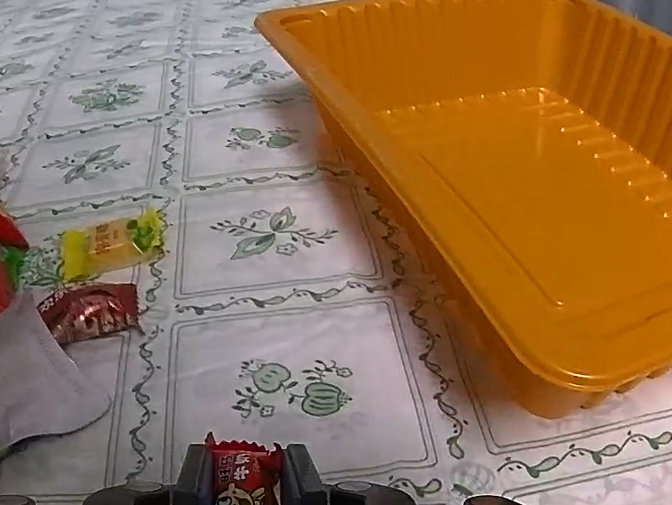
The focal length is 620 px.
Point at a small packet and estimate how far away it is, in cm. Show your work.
Position in the image: (116, 244)
Opposite edges: (61, 258), (163, 231)
Apparent size = sqrt((163 - 61)^2 + (258 - 231)^2) = 106 px
Physical size ≈ 4.8 cm
Distance = focal length * physical size / apparent size = 620 * 4.8 / 106 = 28.1 cm
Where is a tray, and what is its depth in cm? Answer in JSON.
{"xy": [607, 199], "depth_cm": 26.3}
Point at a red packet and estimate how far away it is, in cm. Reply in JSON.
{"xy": [245, 472], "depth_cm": 12.5}
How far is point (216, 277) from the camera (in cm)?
25.4
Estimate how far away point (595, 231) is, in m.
0.249
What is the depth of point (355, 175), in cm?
29.7
